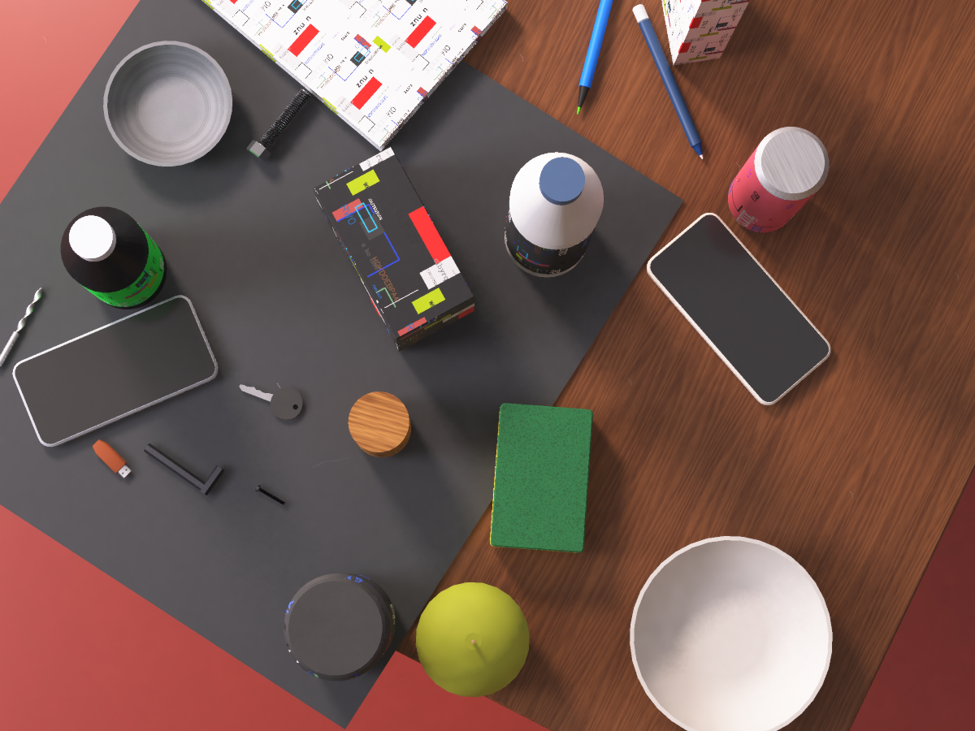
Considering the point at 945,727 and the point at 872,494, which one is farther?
the point at 945,727

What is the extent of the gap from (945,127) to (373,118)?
44.6 centimetres

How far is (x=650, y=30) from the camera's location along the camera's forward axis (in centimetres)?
143.2

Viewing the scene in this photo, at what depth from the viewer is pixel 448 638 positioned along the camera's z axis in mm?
1312

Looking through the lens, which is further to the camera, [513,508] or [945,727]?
[945,727]

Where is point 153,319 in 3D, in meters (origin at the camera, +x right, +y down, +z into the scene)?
(-0.254, -0.035, 1.398)

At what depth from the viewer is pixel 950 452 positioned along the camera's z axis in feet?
4.622

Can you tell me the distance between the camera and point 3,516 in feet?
6.717

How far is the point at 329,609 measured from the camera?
124.7 cm

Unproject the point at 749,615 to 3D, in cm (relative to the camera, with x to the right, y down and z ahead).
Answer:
(19.8, 18.9, 138.8)

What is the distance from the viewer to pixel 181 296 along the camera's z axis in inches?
55.17

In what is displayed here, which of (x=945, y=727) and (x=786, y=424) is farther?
(x=945, y=727)

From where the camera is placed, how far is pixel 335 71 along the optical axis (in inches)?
55.66

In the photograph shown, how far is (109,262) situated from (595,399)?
1.248 ft

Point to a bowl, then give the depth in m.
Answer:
[730,637], 1.386 m

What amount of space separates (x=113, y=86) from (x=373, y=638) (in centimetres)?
47.8

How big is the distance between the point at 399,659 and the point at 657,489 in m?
0.714

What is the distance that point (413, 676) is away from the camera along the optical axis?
2.036 metres

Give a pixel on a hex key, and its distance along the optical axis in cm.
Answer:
(184, 471), 138.7 cm
